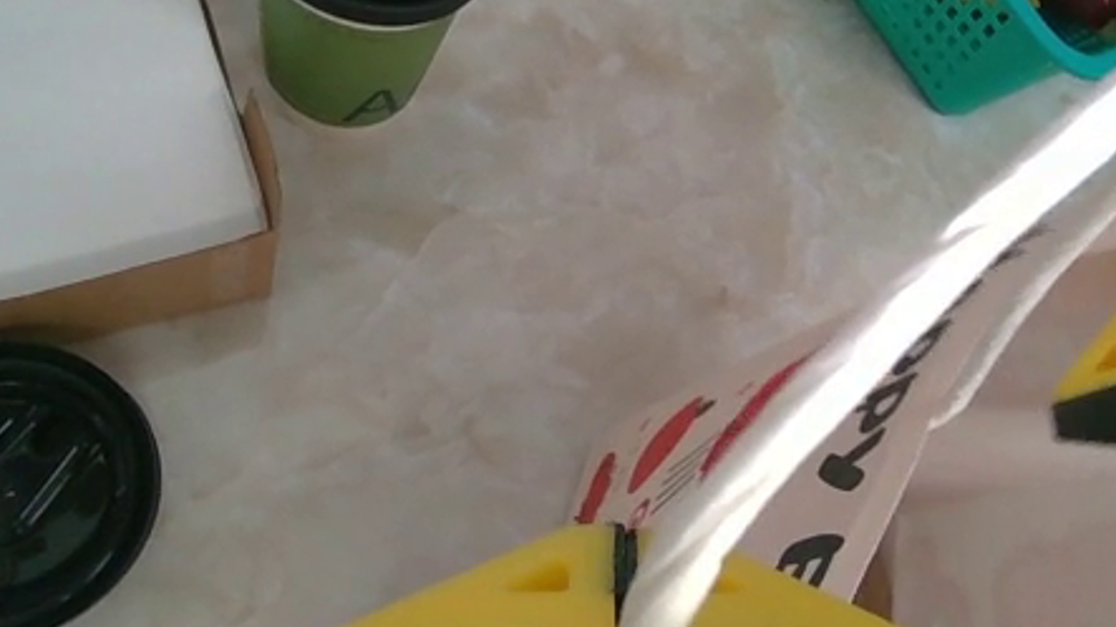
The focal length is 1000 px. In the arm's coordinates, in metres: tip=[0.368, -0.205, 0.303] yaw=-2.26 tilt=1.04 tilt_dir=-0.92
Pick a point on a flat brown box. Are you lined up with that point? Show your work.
Flat brown box: at (6, 86)
Spot straight below the gripper: (626, 581)
Gap right in the picture ≈ -0.141 m
Gap up in the picture ≈ 0.198 m
Picture right, in the arm's axes = (cos(yaw), sin(yaw)) = (cos(-2.26), sin(-2.26)) = (-0.636, -0.772)
Picture up, in the arm's axes = (-sin(yaw), cos(yaw)) = (0.772, -0.636)
Move = gap right * picture right + gap up * picture up = -0.141 * (-0.636, -0.772) + 0.198 * (0.772, -0.636) = (0.243, -0.017) m
New position = tip + move = (0.368, -0.205) + (0.243, -0.017) = (0.611, -0.222) m
Distance to move = sqrt(0.243^2 + (-0.017)^2) = 0.244 m
Lined up (within 0.02 m)? 0.244 >= 0.02, so no
